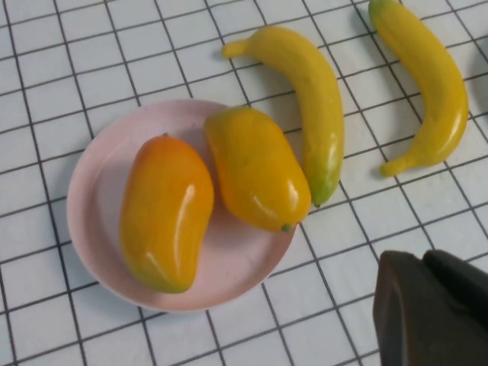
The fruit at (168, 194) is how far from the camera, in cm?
31.9 cm
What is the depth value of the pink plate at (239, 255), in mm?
363 mm
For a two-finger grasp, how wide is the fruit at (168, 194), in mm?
61 mm
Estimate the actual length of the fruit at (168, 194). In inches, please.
4.2 in
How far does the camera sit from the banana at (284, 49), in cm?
41.0 cm
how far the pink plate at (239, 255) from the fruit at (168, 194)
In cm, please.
8.2 cm
